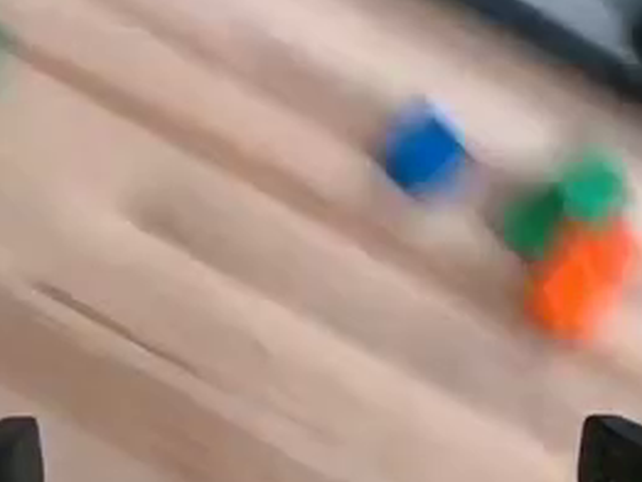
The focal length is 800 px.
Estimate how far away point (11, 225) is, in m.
0.362
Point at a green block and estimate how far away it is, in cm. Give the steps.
Position in the image: (591, 185)
Edge pixels: (567, 215), (618, 165)
Size in pixels = √((618 - 567)² + (215 - 165)²) = 71 px
Real size ≈ 3.3 cm
Distance from the camera = focal length · real size / size in pixels = 800 · 3.3 / 71 = 37.2 cm
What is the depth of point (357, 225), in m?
0.391
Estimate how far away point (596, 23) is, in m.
0.421
